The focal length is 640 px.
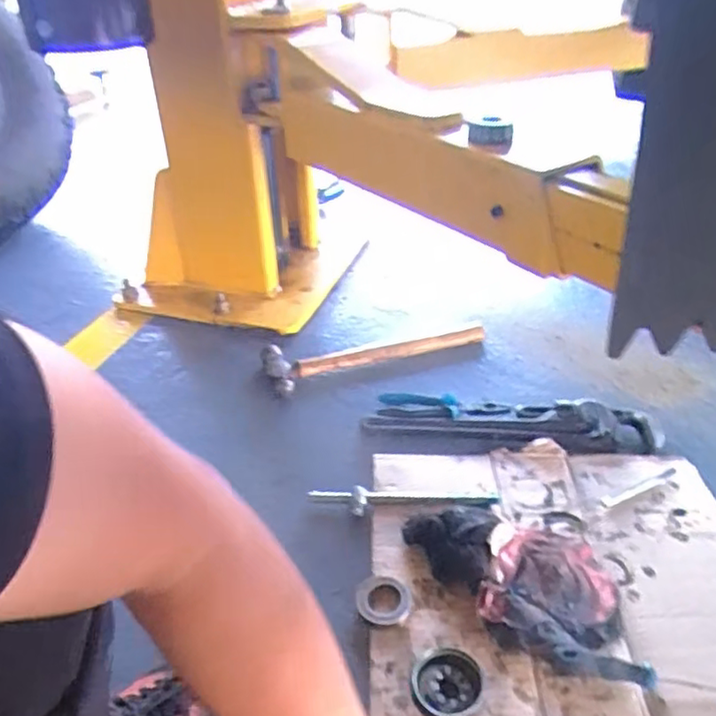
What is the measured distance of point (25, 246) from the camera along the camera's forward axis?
5.046 ft

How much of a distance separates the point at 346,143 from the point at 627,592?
26.41 inches

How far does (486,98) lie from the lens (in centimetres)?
124.2

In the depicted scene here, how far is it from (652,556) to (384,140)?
605 millimetres

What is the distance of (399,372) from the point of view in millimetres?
1094

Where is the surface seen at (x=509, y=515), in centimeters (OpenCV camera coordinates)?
(19.4, 20.2, 81.7)

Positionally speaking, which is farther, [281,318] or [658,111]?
[281,318]

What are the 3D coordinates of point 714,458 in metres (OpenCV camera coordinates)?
(0.496, 0.140, 0.884)

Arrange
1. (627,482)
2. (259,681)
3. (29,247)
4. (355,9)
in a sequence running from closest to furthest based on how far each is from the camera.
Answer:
(259,681), (627,482), (355,9), (29,247)

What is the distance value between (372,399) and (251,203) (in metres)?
0.646

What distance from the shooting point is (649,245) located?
1.476 feet

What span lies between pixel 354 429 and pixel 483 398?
209 millimetres

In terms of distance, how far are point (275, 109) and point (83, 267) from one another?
2.476 feet

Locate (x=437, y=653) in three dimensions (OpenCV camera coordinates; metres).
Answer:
(0.080, 0.298, 0.642)

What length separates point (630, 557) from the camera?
2.478 ft

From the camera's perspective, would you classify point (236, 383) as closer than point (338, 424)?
No

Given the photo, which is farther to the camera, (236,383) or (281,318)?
(281,318)

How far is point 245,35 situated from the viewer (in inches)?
39.67

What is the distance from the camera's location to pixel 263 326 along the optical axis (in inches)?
48.37

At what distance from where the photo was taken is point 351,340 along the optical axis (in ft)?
3.814

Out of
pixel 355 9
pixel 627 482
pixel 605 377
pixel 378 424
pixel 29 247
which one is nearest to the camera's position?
pixel 627 482

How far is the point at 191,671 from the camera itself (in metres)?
0.352

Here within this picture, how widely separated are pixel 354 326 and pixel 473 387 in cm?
28.7
